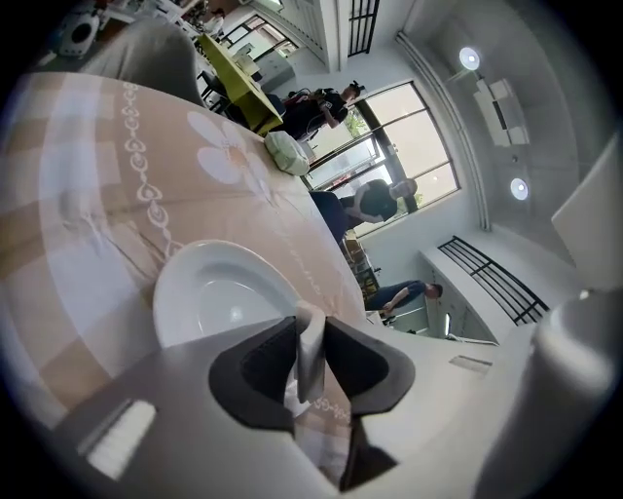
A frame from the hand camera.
real distance the empty plate at (219, 291) to the surface at (307, 344) (cm): 6.8
larger camera distance the empty plate at (219, 291) or the surface at (259, 173): surface at (259, 173)
distance the surface at (329, 146) to the surface at (213, 260) (cm): 416.5
greater camera distance (the surface at (216, 223), the surface at (213, 260)): surface at (216, 223)
est. distance the surface at (349, 160) to the surface at (259, 173) (cm): 384.7
the surface at (329, 146) z distance from camera (cm): 333.6
